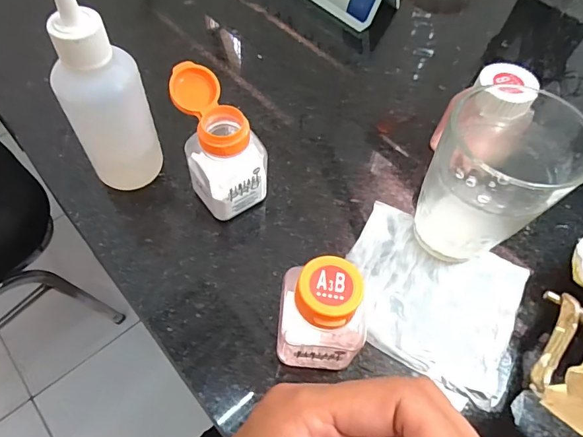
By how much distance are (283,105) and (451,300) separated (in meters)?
0.193

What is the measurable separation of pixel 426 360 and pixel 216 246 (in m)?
0.143

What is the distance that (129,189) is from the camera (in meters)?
0.287

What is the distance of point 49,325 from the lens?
924 mm

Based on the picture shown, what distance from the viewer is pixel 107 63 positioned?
218 mm

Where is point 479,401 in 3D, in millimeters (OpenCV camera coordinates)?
(100, 99, 233)

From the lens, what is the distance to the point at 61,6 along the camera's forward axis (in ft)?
0.631

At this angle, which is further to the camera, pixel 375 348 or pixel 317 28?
pixel 317 28

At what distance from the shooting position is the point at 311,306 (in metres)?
0.183

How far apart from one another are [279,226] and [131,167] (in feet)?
0.350

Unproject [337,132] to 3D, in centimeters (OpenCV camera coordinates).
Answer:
(3.4, -6.6, 33.0)

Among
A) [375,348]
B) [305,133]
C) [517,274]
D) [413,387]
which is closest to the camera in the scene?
[413,387]

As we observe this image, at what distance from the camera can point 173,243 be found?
0.894 feet

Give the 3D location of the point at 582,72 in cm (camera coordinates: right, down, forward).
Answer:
(33.3, -16.7, 51.4)

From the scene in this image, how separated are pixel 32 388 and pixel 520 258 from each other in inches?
41.20

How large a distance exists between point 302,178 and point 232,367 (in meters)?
0.139

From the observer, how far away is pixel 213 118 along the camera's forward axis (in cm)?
24.5

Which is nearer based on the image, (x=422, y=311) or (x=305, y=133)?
(x=422, y=311)

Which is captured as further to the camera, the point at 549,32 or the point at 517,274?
the point at 549,32

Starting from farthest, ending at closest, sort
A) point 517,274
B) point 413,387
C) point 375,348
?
point 517,274, point 375,348, point 413,387

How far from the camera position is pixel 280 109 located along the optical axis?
341mm

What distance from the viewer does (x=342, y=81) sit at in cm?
36.3

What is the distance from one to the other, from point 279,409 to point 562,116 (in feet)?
0.659
